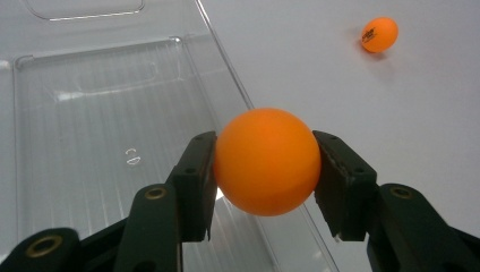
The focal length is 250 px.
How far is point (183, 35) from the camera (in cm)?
26.9
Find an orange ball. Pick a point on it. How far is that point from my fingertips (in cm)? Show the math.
Where the fingertips would meet: at (261, 152), depth ~ 11.4 cm
Orange ball: at (380, 31), depth ~ 28.5 cm
Forward = object depth - fingertip depth = 28.5 - 11.4 = 17.1 cm
Right of the fingertips ~ 15.5 cm
Down from the fingertips ~ -13.0 cm
Distance = sqrt(forward**2 + right**2 + down**2) = sqrt(17.1**2 + 15.5**2 + (-13.0)**2) = 26.5 cm
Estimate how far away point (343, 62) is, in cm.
29.5
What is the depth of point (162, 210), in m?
0.063
